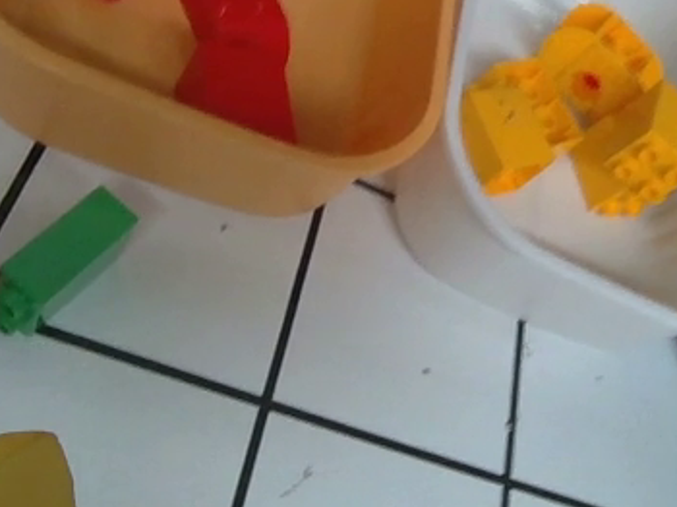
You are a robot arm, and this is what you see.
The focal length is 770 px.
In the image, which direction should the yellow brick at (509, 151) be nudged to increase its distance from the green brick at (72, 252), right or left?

Right.

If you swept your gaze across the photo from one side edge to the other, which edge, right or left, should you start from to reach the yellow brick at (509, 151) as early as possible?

Right.

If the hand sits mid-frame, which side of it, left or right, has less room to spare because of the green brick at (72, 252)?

Left.

